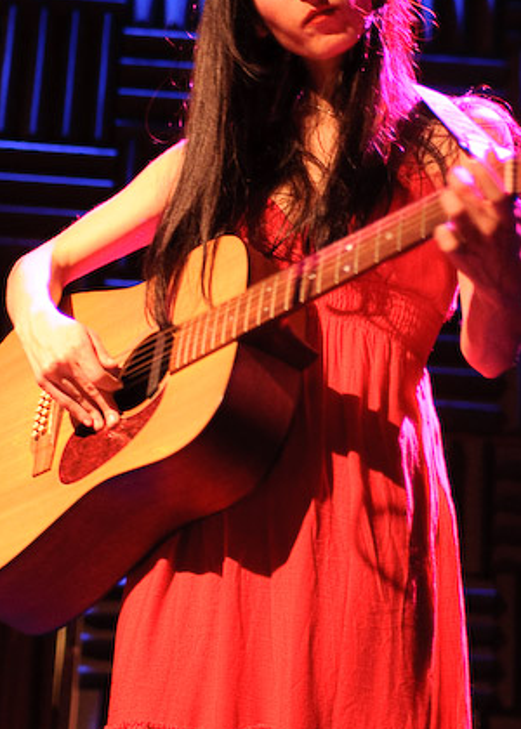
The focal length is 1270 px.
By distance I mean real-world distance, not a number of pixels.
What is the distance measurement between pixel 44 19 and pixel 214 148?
1871 mm

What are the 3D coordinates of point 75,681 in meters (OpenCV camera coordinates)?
(-0.48, 0.82, 3.32)

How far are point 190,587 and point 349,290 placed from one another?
0.49m

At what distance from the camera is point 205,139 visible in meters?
2.04

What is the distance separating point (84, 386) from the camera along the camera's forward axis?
2074 millimetres

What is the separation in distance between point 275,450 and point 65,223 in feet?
6.50

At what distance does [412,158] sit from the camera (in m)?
1.95

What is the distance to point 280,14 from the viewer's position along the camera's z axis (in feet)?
6.57

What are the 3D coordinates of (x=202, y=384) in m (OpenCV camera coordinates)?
(-0.08, 0.03, 1.82)

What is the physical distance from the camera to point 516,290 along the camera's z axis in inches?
63.7

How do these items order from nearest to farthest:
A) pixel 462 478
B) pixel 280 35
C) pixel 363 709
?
pixel 363 709, pixel 280 35, pixel 462 478

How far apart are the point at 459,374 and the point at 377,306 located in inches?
67.1

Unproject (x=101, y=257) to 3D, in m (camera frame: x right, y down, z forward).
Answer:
(-0.29, -0.19, 2.29)

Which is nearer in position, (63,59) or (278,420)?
(278,420)

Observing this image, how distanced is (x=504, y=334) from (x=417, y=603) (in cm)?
39

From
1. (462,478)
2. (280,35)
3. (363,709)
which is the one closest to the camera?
(363,709)

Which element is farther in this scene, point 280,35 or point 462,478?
point 462,478

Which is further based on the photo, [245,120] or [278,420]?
[245,120]

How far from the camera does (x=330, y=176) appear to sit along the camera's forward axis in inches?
75.8

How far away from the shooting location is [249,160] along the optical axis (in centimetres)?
202

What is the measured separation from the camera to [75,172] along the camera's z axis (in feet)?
11.8

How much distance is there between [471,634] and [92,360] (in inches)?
68.3

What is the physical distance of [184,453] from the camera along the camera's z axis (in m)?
1.75
